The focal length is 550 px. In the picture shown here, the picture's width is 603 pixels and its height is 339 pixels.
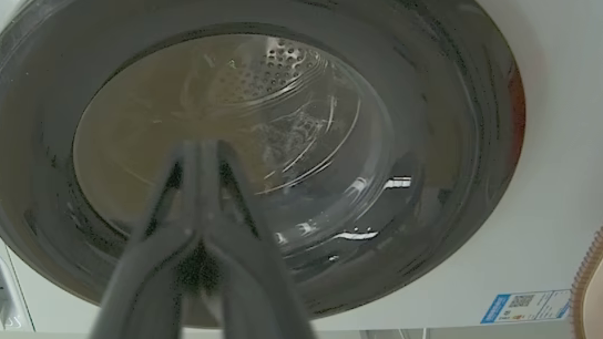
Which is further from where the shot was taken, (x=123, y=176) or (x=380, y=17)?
(x=123, y=176)

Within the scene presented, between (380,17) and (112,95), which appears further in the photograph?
(112,95)

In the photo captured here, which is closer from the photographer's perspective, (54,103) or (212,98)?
(54,103)

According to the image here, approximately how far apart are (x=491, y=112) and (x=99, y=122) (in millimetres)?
341

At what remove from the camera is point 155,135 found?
54.3cm

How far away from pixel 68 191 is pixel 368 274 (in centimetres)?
33.5

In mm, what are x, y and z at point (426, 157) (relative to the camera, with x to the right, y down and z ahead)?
(110, -12, 530)

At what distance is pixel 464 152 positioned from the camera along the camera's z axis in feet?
1.694

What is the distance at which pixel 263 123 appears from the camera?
1.891ft

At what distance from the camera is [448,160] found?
1.729 ft

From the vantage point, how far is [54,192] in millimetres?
494

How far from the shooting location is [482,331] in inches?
44.07

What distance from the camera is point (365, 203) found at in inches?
23.49

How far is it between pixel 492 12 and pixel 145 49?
278 millimetres

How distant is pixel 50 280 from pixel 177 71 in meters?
0.273

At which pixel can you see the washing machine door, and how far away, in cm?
[441, 65], 44.7 cm

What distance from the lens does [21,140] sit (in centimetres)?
43.0

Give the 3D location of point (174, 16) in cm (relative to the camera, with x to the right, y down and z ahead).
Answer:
(-9.2, -11.1, 38.1)
